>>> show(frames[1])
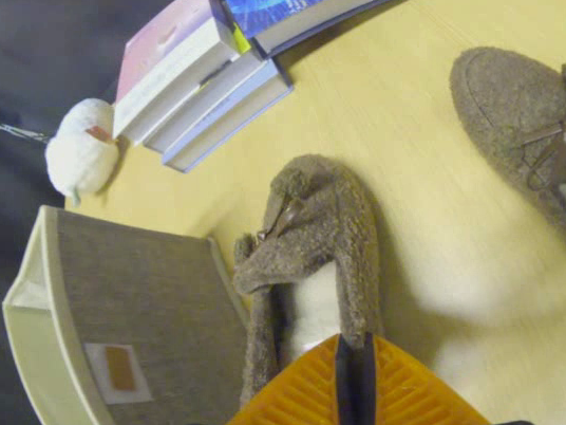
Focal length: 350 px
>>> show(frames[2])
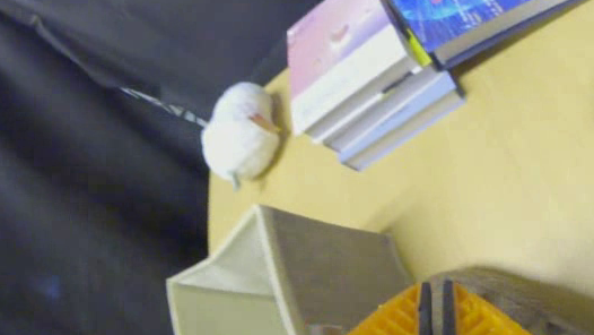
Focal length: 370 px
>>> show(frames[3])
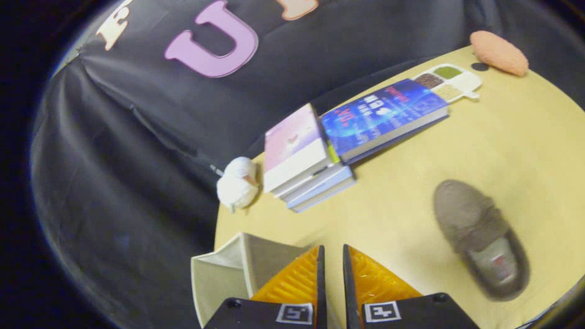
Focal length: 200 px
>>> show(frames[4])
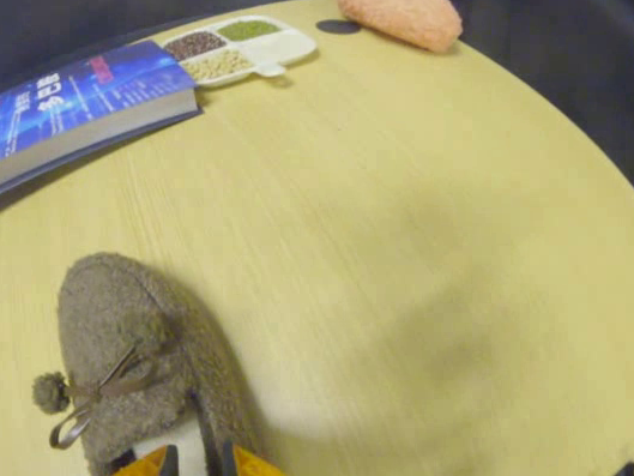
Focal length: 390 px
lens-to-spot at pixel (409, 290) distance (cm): 26.1
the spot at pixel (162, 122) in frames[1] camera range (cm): 33.8
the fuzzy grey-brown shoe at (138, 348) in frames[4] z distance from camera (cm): 16.1
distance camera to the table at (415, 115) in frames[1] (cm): 26.2
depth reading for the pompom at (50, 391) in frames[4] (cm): 14.9
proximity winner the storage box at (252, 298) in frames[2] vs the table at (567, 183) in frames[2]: table
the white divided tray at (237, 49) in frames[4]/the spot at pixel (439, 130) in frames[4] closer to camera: spot at pixel (439, 130) in frames[4]
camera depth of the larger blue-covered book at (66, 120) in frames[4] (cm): 29.5
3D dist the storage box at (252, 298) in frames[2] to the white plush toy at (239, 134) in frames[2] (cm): 27.7
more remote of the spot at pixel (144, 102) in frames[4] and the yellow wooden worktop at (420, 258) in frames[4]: spot at pixel (144, 102) in frames[4]
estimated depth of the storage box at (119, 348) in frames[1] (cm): 17.2
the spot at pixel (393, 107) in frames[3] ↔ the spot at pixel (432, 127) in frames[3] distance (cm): 10.3
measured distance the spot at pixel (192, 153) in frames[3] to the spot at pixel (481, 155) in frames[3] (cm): 103.9
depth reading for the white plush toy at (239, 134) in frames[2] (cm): 57.6
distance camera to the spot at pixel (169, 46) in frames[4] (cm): 43.5
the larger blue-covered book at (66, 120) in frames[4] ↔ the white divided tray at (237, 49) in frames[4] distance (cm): 22.0
